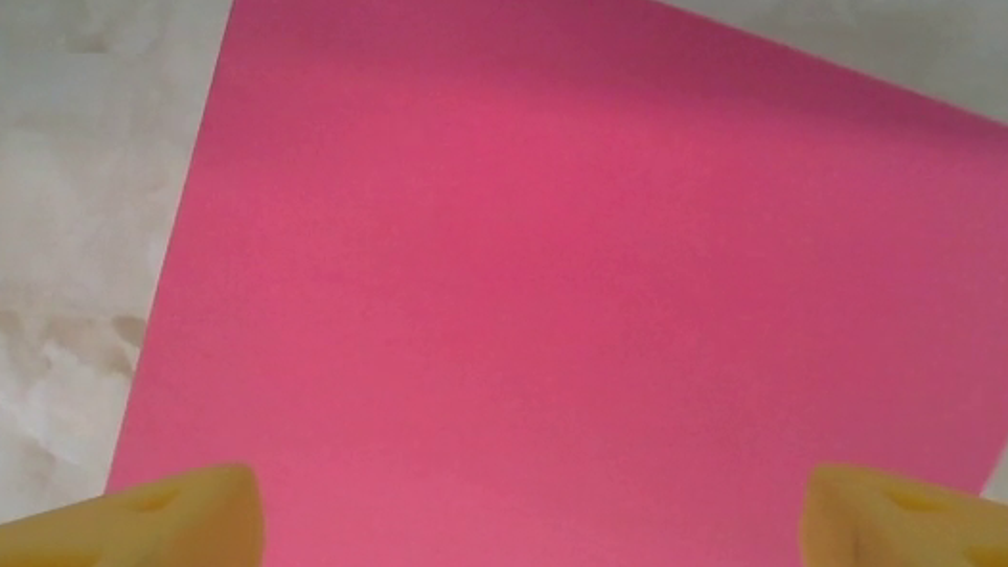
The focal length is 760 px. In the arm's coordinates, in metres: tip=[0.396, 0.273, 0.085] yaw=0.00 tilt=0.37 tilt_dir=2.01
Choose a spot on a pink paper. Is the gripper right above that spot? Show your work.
Pink paper: pixel (550, 259)
Spot straight below the gripper: (586, 335)
Error right in the picture ≈ -0.007 m
Error up in the picture ≈ 0.017 m
Picture right, in the arm's axes = (cos(yaw), sin(yaw)) = (cos(0.00), sin(0.00)) = (1.000, 0.000)
Picture up, in the arm's axes = (-sin(yaw), cos(yaw)) = (0.000, 1.000)
Move = error right · picture right + error up · picture up = -0.007 · (1.000, 0.000) + 0.017 · (0.000, 1.000) = (-0.007, 0.017) m
Goal = tip + move = (0.396, 0.273) + (-0.007, 0.017) = (0.389, 0.290) m
Length of the move = √((-0.007)² + 0.017²) = 0.018 m
Lined up (within 0.02 m)? 0.018 < 0.02, so yes
